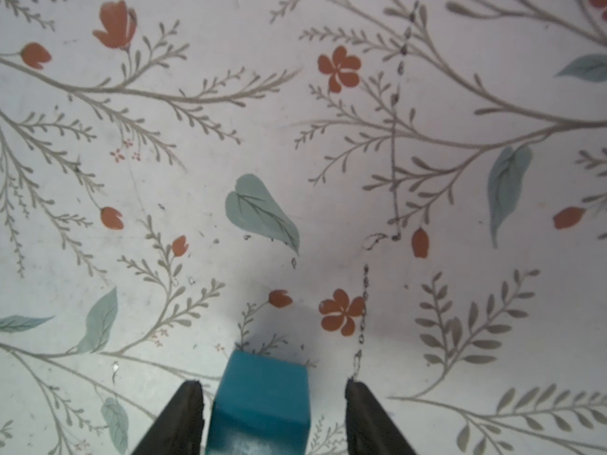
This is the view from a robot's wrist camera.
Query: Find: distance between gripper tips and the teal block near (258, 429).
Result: 0.008m
